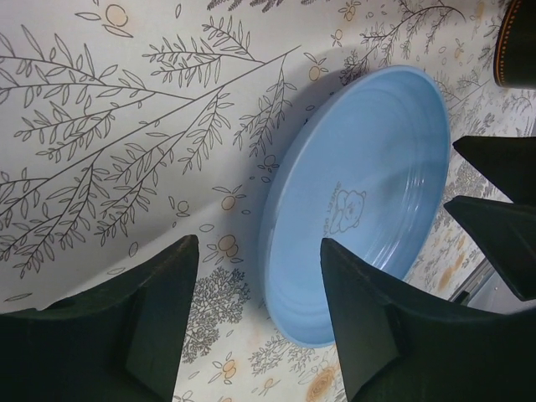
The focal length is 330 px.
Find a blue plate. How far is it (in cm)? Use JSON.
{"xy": [362, 176], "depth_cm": 24.2}
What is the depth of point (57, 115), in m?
0.116
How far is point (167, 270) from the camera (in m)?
0.103
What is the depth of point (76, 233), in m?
0.133
